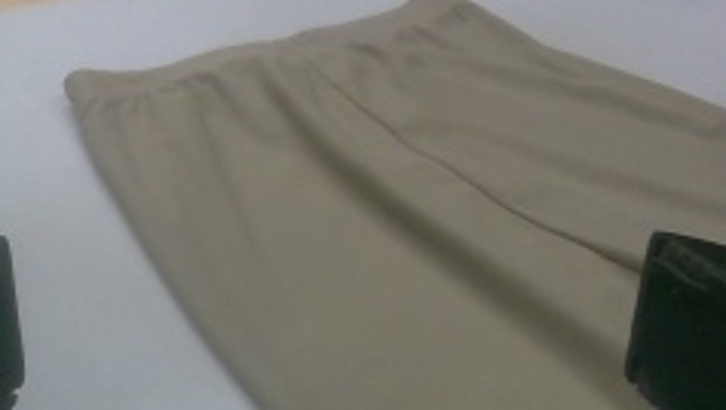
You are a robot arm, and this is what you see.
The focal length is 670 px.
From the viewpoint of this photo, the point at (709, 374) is 3.3 inches away.
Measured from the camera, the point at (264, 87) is 13.3 inches away.
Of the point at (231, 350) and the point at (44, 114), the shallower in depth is the point at (231, 350).
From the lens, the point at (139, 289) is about 8.5 inches away.
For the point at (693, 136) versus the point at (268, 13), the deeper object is the point at (268, 13).
